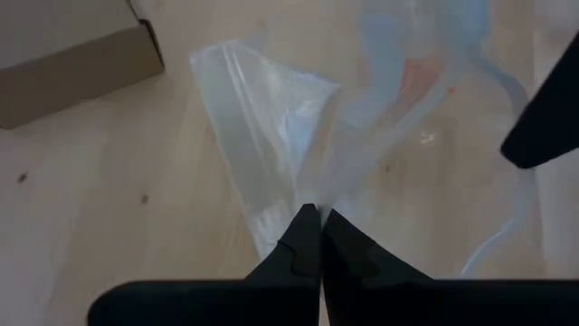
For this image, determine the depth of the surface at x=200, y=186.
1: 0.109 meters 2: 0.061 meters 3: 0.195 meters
3
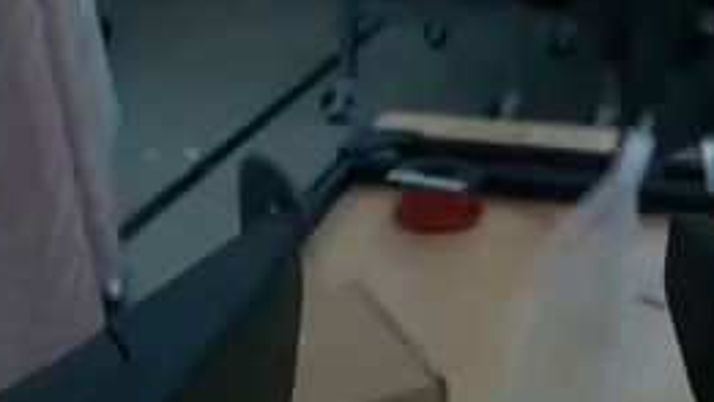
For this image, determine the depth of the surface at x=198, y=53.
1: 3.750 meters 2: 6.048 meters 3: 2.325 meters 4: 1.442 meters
1
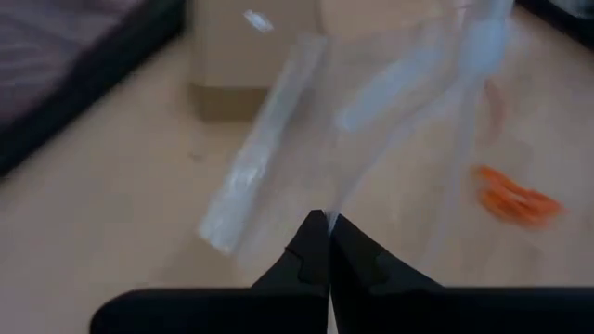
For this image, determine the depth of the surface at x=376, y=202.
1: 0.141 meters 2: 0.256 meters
2
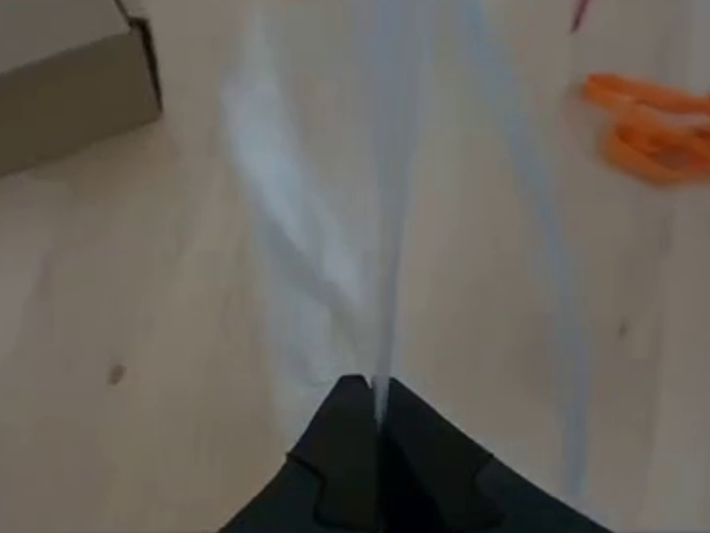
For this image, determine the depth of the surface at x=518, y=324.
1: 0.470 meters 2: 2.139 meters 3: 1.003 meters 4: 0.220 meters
4
